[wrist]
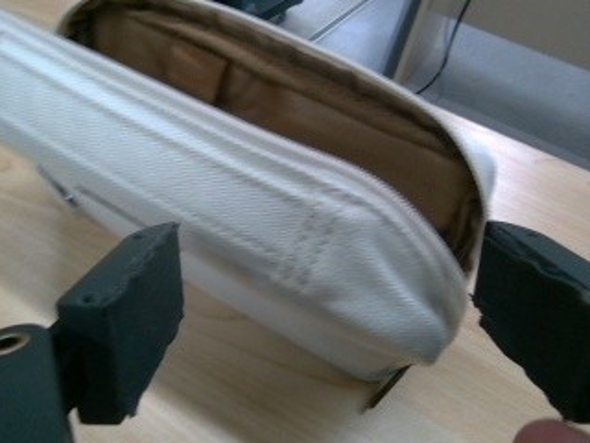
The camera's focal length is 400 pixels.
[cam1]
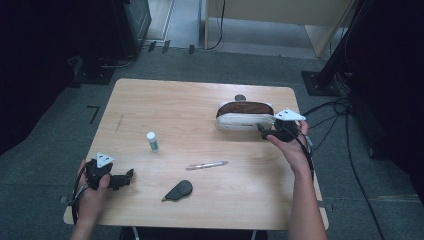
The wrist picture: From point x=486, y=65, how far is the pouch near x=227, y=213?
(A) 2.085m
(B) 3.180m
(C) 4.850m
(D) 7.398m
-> A
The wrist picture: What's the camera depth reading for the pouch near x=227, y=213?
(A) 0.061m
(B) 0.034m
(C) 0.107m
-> C
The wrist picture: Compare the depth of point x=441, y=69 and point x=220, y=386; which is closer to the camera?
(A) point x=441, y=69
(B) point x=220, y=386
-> B
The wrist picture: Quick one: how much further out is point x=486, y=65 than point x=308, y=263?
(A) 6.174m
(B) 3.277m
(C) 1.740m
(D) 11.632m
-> C
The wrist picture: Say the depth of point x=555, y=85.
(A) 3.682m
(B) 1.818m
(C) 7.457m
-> B
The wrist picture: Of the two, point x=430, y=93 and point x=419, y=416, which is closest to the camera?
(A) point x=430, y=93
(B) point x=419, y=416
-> B
